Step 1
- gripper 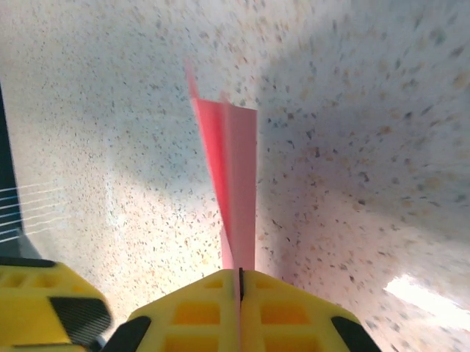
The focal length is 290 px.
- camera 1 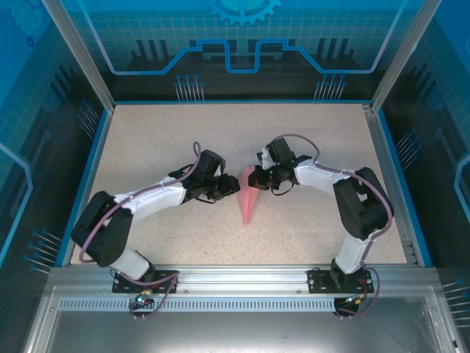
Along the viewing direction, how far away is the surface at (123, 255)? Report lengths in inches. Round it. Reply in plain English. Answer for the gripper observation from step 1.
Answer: It's about 11 inches away.
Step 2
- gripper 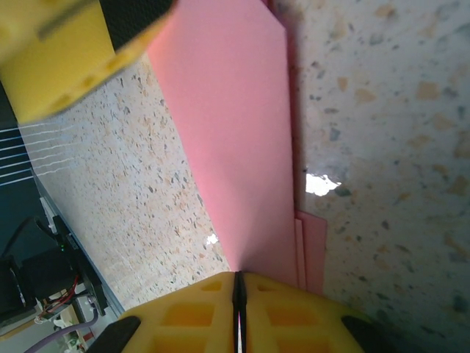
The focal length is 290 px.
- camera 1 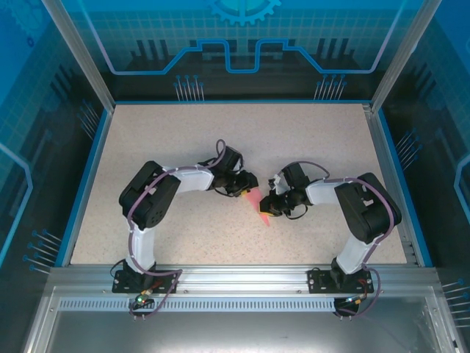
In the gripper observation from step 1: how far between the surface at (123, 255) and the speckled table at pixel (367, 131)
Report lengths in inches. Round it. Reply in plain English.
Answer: That's roughly 10 inches.
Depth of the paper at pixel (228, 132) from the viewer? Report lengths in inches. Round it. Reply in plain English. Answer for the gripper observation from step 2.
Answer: Somewhere near 3 inches.
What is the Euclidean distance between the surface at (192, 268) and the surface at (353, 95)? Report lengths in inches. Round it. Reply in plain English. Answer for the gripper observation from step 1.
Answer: Close to 6 inches.
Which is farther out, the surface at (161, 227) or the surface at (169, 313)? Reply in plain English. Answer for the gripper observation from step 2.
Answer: Farther: the surface at (161, 227)
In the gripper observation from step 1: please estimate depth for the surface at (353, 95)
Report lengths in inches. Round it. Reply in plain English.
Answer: Roughly 4 inches.
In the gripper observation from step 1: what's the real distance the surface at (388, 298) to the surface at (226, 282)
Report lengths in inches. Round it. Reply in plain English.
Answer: 3 inches
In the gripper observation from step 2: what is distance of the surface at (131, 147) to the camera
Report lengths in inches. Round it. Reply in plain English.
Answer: Estimated at 5 inches.
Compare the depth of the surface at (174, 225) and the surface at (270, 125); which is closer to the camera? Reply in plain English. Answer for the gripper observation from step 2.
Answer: The surface at (270, 125) is closer.
